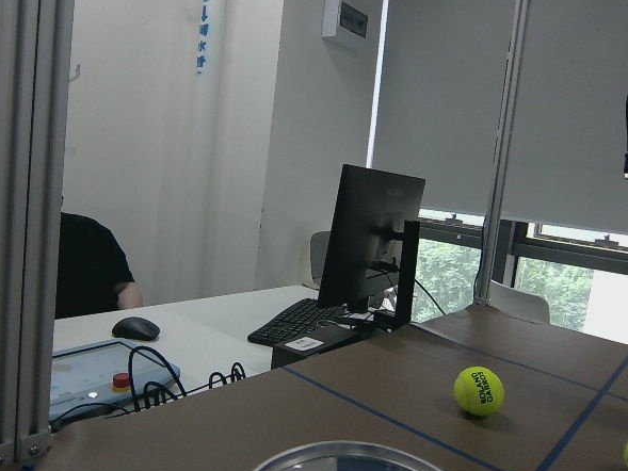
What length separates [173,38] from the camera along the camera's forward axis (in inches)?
105.15

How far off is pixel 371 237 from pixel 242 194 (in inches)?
55.15

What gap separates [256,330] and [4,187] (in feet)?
2.820

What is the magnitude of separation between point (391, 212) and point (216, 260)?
4.953 feet

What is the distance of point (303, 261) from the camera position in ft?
8.873

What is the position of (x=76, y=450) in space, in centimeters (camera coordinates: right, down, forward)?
(-25.1, 22.7, 52.8)

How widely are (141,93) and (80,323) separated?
1.724 metres

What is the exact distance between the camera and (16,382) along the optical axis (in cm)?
48.4

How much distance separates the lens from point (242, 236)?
2.498 m

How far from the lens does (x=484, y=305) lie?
4.563 ft

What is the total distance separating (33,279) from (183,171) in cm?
227.1

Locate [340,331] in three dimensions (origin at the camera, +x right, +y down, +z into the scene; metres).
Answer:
(0.062, 0.224, 1.150)

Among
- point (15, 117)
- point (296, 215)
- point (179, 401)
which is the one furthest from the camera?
point (296, 215)

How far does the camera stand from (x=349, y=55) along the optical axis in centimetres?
277.9

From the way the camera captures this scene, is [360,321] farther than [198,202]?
No

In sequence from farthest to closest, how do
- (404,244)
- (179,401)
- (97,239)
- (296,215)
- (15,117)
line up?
1. (296,215)
2. (97,239)
3. (404,244)
4. (179,401)
5. (15,117)

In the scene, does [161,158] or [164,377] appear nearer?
[164,377]

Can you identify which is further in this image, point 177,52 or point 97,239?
point 177,52

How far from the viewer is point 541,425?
706 mm

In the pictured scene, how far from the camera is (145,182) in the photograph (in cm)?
269.0

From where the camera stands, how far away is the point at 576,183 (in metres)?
2.417

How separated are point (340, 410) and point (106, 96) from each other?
7.463ft

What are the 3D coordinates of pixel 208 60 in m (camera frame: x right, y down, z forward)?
(-0.542, -0.902, 2.541)
